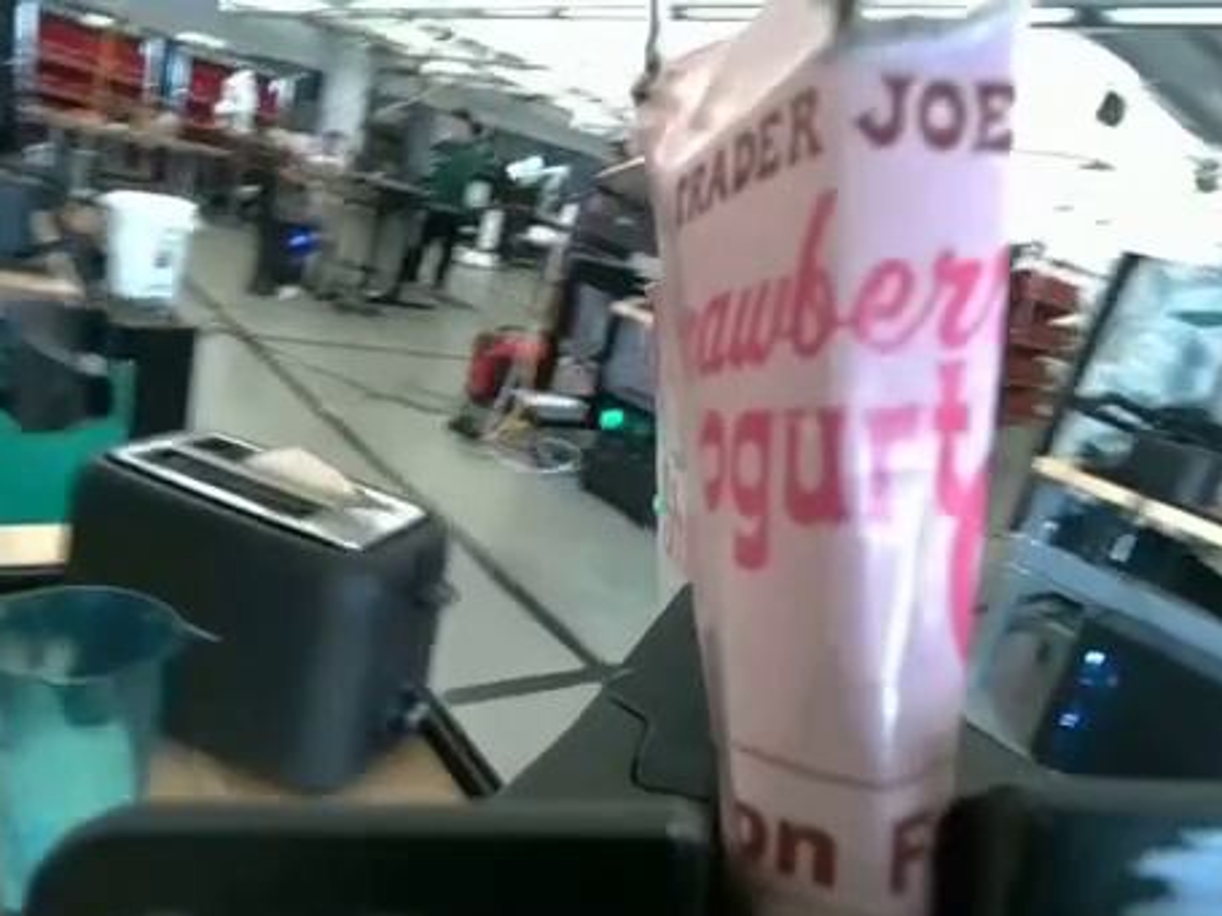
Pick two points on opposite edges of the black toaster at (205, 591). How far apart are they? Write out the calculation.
Real size ≈ 24.3 cm
Endpoints: (72, 542), (427, 674)
Apparent size = √((427 - 72)² + (674 - 542)²) = 379 px
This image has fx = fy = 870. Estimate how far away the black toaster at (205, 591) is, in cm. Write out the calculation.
Depth = focal length × real size / apparent size = 870 × 24.3 / 379 = 55.8 cm
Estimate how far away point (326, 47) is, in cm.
494.9
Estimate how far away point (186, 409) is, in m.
2.57
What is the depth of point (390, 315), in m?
5.75
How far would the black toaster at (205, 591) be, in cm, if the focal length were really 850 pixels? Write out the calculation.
Depth = focal length × real size / apparent size = 850 × 24.3 / 379 = 54.5 cm
